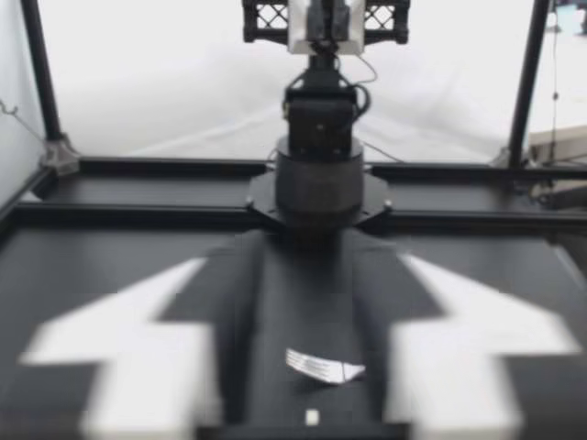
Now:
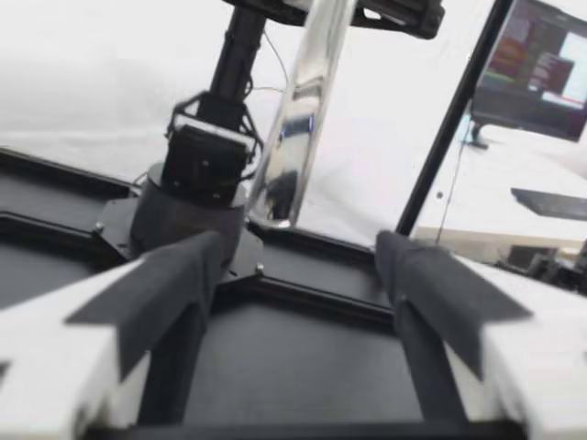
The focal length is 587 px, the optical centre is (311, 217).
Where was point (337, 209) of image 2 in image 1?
[450, 136]
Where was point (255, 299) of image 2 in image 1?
[391, 230]
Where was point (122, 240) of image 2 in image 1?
[271, 207]
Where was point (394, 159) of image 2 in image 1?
[493, 74]
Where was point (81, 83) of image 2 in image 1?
[204, 88]
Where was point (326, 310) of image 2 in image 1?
[456, 226]
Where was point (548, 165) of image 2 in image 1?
out of view
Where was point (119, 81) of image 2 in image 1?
[233, 76]
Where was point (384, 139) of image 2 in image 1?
[479, 59]
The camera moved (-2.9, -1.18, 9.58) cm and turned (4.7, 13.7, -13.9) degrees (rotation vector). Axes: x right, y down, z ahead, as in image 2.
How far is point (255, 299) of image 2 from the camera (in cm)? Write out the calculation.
Same point in image 1: (391, 230)
Lens distortion: small
With the camera's turn undone = (391, 230) rotated by (-4.7, -13.7, 13.9) degrees = (240, 280)
Disparity in y = 280 - 299 = -19 px
Pixels from centre = 280 - 217 = 63 px
Depth = (focal length × move down - pixels from centre × move ahead) / disparity = (587 × (-1.18) - 63 × 9.58) / (-19) = (-692.66 - 603.54) / (-19) = -1296.2 / (-19) = 68.2 cm
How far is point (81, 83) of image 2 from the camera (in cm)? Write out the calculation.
Same point in image 1: (204, 88)
Lens distortion: small
With the camera's turn undone = (204, 88) rotated by (-4.7, -13.7, 13.9) degrees = (85, 90)
Disparity in y = 90 - 83 = 7 px, too small to triangulate
Depth by eye ≈ 84.6 cm
